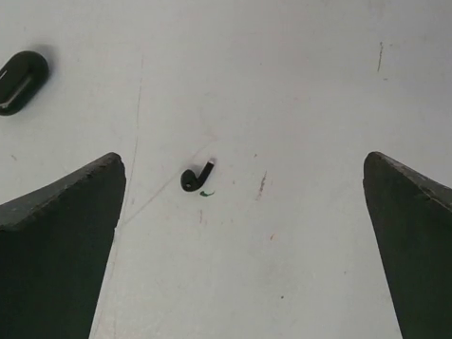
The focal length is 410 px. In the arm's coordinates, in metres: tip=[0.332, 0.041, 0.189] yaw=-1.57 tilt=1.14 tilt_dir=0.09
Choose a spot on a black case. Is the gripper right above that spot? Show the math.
Black case: at (15, 82)
Going straight down, the gripper lands at: (289, 189)
Gap right in the picture: about -0.240 m
Gap up in the picture: about 0.098 m
Picture right, in the arm's axes = (cos(yaw), sin(yaw)) = (cos(-1.57), sin(-1.57)) = (0.001, -1.000)
Picture up, in the arm's axes = (-sin(yaw), cos(yaw)) = (1.000, 0.001)
Move = gap right * picture right + gap up * picture up = -0.240 * (0.001, -1.000) + 0.098 * (1.000, 0.001) = (0.098, 0.240) m
Target = tip + move = (0.332, 0.041) + (0.098, 0.240) = (0.430, 0.281) m
Distance to move = sqrt(0.098^2 + 0.240^2) = 0.259 m
Lined up (within 0.02 m)? 0.259 >= 0.02, so no
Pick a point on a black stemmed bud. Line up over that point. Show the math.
Black stemmed bud: at (191, 178)
Going straight down, the gripper lands at: (289, 189)
Gap right in the picture: about -0.079 m
Gap up in the picture: about 0.010 m
Picture right, in the arm's axes = (cos(yaw), sin(yaw)) = (cos(-1.57), sin(-1.57)) = (0.001, -1.000)
Picture up, in the arm's axes = (-sin(yaw), cos(yaw)) = (1.000, 0.001)
Move = gap right * picture right + gap up * picture up = -0.079 * (0.001, -1.000) + 0.010 * (1.000, 0.001) = (0.010, 0.079) m
Target = tip + move = (0.332, 0.041) + (0.010, 0.079) = (0.342, 0.120) m
Distance to move = sqrt(0.010^2 + 0.079^2) = 0.080 m
Lined up before moving (within 0.02 m)? 0.080 >= 0.02, so no
